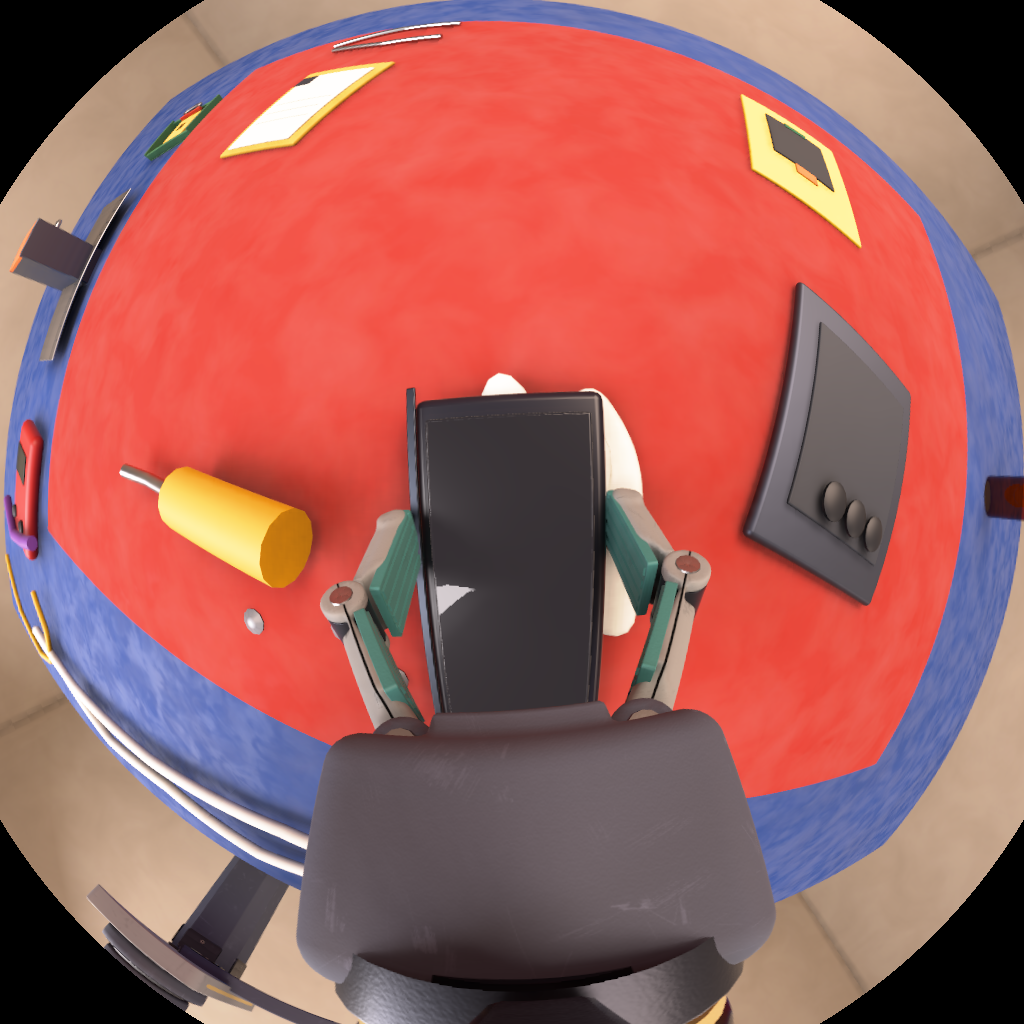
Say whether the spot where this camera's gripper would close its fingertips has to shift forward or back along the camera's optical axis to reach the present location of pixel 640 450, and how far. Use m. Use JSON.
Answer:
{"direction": "forward", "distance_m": 0.018}

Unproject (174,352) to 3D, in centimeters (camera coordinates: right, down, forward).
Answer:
(-23.2, -11.0, 15.2)

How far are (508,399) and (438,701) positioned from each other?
0.137m

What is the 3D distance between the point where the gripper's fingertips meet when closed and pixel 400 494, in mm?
57

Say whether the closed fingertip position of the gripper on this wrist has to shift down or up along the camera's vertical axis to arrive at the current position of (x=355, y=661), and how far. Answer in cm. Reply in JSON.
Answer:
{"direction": "down", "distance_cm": 3.1}

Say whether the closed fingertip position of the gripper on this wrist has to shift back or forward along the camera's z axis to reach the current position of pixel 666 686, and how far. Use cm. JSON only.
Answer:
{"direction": "back", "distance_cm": 6.5}

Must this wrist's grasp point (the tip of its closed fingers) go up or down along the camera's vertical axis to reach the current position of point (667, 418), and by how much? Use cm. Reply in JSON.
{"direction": "up", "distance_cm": 5.3}

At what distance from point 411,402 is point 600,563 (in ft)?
0.321

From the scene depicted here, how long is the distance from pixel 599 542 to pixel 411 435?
85mm

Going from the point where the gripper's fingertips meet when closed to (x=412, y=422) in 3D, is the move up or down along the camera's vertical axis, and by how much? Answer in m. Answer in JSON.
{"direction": "up", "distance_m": 0.044}

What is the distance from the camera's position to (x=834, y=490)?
0.450 ft

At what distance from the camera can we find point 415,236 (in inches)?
5.82

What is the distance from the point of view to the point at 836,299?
5.71 inches

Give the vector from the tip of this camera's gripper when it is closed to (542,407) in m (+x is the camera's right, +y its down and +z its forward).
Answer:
(0.012, -0.048, -0.005)

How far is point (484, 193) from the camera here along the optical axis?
14.6 cm

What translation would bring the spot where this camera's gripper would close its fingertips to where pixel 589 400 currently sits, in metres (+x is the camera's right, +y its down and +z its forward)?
(0.029, -0.051, -0.007)

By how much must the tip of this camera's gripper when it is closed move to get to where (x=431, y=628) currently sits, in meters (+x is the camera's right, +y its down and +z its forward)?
(-0.035, 0.042, 0.013)

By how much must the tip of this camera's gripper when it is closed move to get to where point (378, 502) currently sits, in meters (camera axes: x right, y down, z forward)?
(-0.061, -0.013, 0.021)

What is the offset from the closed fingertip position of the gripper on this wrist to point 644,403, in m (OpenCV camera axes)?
(0.061, -0.059, 0.017)

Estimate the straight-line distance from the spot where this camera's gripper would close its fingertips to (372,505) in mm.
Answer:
68
